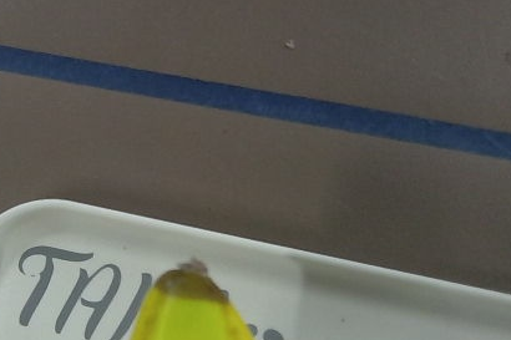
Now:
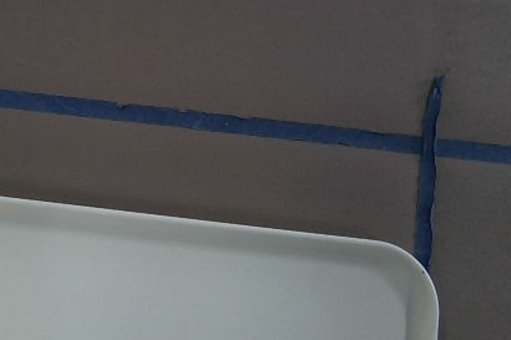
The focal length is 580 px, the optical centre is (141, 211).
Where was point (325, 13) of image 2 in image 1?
out of view
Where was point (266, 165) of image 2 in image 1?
out of view
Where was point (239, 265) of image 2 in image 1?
out of view
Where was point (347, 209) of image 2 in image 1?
out of view
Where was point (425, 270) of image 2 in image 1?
out of view
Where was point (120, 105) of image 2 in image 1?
out of view
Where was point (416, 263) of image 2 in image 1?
out of view
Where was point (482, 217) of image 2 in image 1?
out of view
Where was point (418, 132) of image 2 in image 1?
out of view
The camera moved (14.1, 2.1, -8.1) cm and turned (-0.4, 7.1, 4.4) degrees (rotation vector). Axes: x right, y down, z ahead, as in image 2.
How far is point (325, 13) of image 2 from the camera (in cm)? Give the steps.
Same point in image 1: out of view, so can't triangulate
Depth by eye ≈ 31.5 cm
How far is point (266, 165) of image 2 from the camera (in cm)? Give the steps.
Same point in image 1: out of view, so can't triangulate
Depth by eye ≈ 30.6 cm
